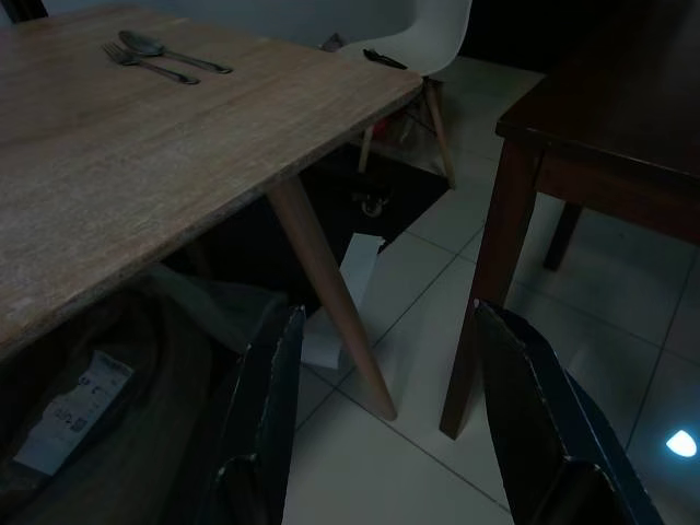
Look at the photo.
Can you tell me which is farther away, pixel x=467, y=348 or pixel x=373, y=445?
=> pixel x=373, y=445
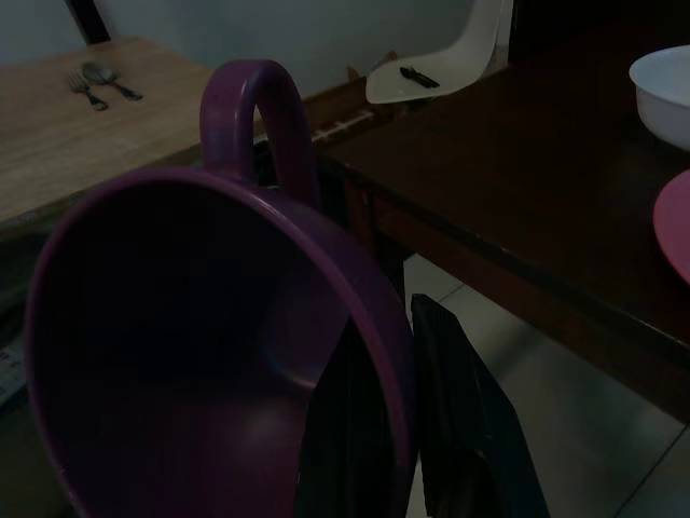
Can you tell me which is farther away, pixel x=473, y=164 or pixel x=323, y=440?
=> pixel x=473, y=164
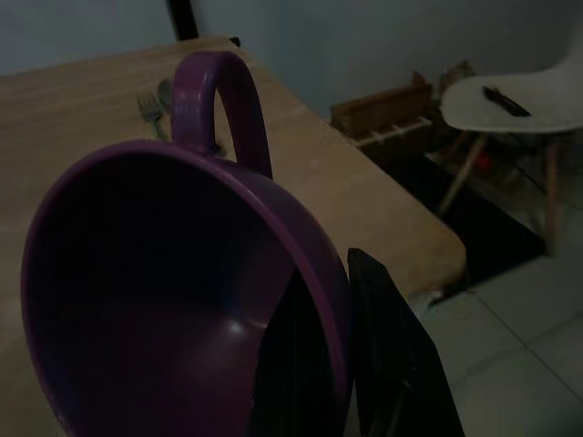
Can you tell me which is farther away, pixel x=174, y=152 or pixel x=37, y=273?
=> pixel x=37, y=273
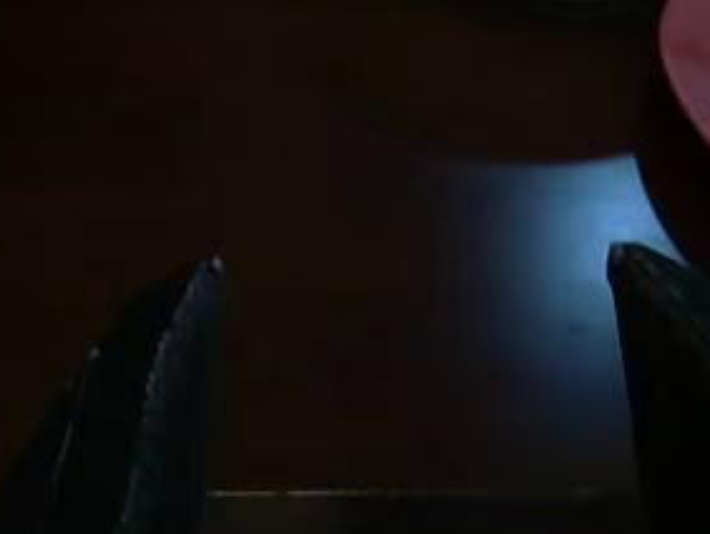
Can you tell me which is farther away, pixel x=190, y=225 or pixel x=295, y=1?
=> pixel x=295, y=1
